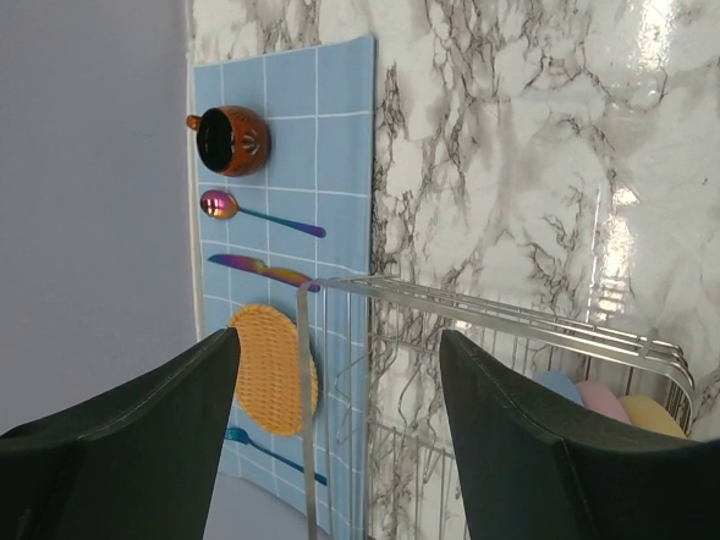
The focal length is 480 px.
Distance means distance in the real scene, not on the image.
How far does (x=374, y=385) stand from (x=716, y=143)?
38.4 cm

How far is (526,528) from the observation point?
7.5 centimetres

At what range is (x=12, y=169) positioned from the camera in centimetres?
52.4

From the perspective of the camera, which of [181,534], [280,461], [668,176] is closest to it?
[181,534]

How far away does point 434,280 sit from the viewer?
47.7 centimetres

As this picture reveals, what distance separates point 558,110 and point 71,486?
1.333ft

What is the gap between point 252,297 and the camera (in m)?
0.65

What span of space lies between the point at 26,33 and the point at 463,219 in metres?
0.51

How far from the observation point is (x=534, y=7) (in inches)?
14.98

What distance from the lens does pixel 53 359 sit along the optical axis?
23.32 inches

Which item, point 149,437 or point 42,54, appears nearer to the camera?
point 149,437

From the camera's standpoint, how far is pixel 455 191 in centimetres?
44.7

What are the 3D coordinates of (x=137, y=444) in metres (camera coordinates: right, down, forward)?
(-0.039, 0.030, 0.082)

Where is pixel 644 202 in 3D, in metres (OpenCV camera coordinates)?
(0.213, -0.051, 0.356)

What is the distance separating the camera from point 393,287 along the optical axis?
0.50 metres

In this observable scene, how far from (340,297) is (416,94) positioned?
233mm

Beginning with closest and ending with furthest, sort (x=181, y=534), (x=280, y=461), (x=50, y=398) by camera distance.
(x=181, y=534)
(x=50, y=398)
(x=280, y=461)

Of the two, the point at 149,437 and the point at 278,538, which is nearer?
the point at 149,437

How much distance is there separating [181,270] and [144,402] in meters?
0.68

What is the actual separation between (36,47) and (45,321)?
31.4cm

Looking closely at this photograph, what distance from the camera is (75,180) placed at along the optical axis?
57.9cm

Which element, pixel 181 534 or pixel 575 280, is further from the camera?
pixel 575 280

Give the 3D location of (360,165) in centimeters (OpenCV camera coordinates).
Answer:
(0.0, -10.9, 50.4)
